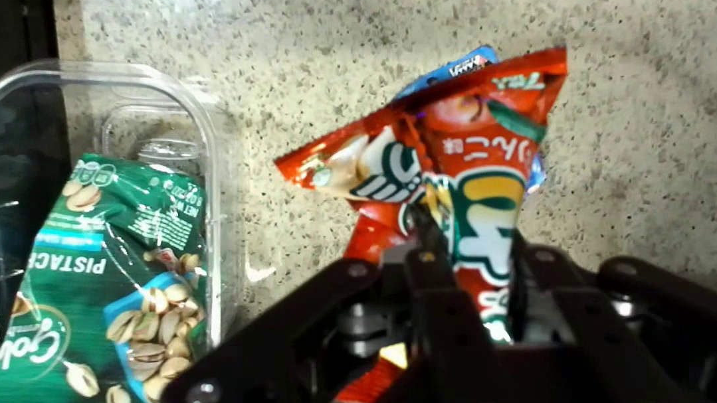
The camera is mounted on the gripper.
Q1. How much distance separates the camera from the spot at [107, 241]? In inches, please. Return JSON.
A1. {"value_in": 11.0}

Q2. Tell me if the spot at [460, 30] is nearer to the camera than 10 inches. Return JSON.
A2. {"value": false}

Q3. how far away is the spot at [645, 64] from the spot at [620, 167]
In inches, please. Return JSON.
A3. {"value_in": 2.6}

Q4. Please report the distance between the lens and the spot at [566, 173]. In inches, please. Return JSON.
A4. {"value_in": 12.6}

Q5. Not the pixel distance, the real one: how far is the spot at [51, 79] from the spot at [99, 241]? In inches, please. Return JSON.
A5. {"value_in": 3.5}

